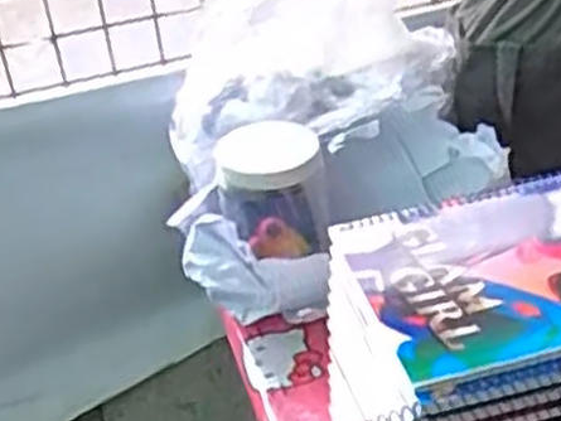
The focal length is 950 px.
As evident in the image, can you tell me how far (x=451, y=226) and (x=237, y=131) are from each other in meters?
0.396

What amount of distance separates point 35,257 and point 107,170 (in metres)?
0.133

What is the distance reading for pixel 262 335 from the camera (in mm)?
880

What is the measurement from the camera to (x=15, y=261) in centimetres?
109.7

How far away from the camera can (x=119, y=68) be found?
1056 millimetres

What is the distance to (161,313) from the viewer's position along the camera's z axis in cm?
117.7

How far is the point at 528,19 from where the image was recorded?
98.5 centimetres

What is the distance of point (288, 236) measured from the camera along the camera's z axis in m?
0.879

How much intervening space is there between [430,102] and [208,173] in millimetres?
227

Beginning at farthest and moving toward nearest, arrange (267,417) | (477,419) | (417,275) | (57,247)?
(57,247), (267,417), (417,275), (477,419)

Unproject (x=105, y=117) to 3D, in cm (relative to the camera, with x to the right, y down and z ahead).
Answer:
(-19.2, -10.1, 105.1)

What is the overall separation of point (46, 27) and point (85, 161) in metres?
0.165

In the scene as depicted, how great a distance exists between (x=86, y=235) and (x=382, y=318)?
2.242ft

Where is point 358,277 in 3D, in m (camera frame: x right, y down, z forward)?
(0.044, 0.038, 0.531)

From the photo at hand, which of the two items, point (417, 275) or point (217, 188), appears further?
point (217, 188)

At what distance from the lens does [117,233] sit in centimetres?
113.7

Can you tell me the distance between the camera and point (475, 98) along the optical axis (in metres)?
1.031

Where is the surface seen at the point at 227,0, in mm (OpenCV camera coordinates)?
(-51, -204, 934)

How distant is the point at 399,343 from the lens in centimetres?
49.1

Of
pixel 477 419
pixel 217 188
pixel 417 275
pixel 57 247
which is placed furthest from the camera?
pixel 57 247

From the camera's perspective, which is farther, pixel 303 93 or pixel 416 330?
pixel 303 93

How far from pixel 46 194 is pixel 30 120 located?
9.5cm
